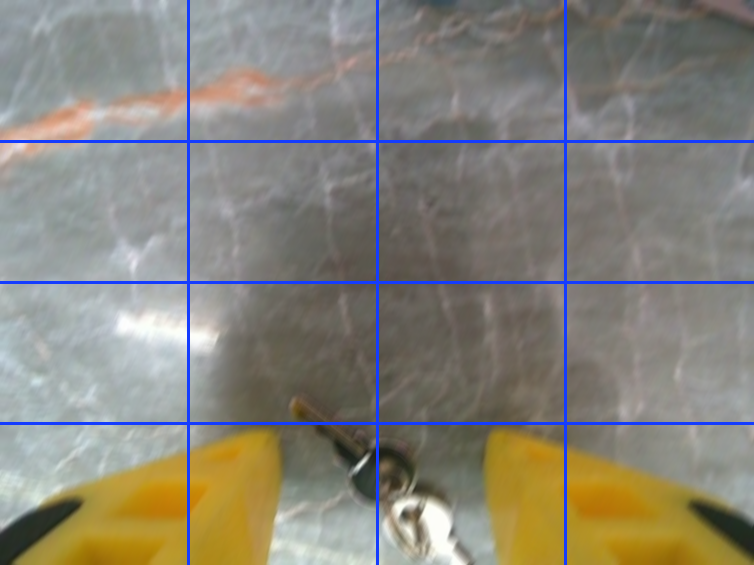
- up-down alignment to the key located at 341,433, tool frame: Up 3 mm.
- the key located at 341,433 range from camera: 94 mm.
